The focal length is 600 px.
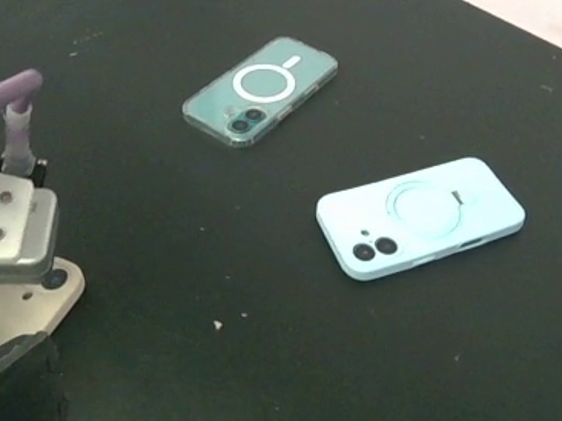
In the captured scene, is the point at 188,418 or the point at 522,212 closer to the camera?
the point at 188,418

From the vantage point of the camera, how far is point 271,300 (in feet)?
1.34

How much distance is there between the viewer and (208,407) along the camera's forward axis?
0.36m

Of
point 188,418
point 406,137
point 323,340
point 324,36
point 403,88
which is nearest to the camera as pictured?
point 188,418

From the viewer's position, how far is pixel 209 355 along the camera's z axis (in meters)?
0.39

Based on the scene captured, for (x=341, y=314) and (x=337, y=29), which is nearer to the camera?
(x=341, y=314)

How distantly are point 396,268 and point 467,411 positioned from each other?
0.338 ft

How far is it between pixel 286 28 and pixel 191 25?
0.326 ft

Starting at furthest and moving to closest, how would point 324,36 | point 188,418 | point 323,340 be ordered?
point 324,36 → point 323,340 → point 188,418

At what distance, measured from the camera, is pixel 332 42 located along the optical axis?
608mm

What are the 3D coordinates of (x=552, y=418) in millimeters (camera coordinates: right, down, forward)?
(162, 124, 358)

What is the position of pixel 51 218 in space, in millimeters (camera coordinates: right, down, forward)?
(-110, 3, 300)

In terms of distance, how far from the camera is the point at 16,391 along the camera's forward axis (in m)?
0.09

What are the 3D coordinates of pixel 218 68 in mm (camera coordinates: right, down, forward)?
(-59, -137, 575)

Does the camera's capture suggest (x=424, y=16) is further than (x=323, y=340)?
Yes

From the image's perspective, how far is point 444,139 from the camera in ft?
1.69

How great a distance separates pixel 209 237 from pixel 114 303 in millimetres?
79

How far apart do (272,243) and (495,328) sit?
0.537ft

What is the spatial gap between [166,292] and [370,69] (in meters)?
0.30

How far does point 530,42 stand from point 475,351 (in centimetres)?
38.8

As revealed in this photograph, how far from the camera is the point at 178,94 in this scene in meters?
0.55

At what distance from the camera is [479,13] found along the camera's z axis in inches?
25.83

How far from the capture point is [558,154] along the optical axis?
505 mm
